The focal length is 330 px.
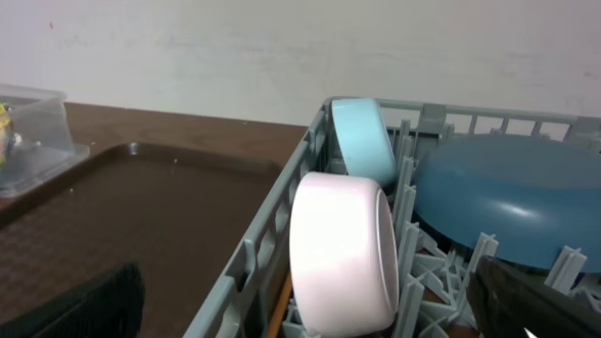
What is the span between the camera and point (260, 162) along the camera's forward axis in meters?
0.49

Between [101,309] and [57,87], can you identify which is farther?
[57,87]

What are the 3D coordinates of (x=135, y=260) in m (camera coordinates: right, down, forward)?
(-0.165, 0.092, 0.332)

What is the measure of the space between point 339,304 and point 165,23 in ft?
2.01

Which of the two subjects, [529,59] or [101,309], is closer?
[101,309]

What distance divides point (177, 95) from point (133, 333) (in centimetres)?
65.0

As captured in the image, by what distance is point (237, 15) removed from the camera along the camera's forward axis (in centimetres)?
57.3

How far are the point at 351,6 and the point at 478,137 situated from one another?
0.991 feet

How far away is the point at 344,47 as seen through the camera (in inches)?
21.86

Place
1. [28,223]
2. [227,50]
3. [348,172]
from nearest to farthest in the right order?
[348,172], [28,223], [227,50]

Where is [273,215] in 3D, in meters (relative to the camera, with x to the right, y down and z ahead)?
(-0.020, 0.036, 0.253)

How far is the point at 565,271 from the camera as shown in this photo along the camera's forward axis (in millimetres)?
224

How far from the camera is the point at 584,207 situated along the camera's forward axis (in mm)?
238

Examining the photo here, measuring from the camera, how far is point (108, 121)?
659 mm

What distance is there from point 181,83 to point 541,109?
0.65 metres

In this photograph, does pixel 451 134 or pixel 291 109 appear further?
pixel 291 109

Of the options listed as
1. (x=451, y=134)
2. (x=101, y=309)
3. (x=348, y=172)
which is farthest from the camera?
(x=451, y=134)

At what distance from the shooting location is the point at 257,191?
1.446 ft

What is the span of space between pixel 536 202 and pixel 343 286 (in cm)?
17.0

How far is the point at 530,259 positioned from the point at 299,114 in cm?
45.9

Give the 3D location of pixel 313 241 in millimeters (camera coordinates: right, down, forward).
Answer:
(7, 41, 188)

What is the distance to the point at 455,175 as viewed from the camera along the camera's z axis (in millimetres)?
290

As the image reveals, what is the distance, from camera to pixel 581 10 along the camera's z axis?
0.46 m
